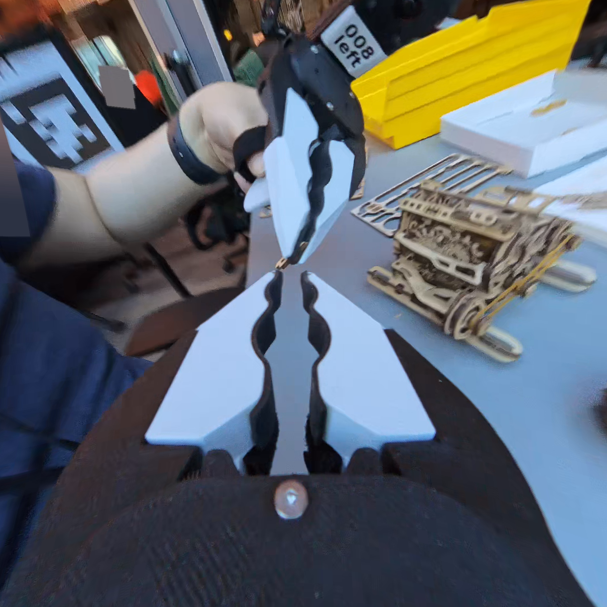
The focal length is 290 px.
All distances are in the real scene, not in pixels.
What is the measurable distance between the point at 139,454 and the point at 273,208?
0.423ft

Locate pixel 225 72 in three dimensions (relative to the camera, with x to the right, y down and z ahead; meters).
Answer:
(-0.163, -0.478, 0.581)

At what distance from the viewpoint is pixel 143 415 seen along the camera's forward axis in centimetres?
6.8

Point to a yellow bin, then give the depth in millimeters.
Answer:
(455,65), 407 millimeters

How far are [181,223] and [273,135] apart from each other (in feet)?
8.909

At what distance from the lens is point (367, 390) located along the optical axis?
0.247 ft

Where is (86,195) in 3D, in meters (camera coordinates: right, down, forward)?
(-0.246, -0.123, 0.317)

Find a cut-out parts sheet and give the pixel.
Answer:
(418, 184)

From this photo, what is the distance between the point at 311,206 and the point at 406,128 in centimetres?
39.3

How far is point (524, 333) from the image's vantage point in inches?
8.05

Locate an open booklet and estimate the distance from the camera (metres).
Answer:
(604,195), 0.258 metres

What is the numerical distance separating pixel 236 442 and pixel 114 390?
0.234 meters

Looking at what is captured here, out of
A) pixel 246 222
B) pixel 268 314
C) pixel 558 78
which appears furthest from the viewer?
pixel 246 222

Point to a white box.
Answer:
(529, 128)

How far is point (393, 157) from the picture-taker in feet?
1.530

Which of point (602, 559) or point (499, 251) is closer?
point (602, 559)

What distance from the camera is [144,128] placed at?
1107 millimetres

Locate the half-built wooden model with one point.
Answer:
(474, 262)

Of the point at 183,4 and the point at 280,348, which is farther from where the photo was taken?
the point at 183,4

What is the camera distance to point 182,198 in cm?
30.6

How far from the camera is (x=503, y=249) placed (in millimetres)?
177

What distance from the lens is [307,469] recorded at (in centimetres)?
18.8
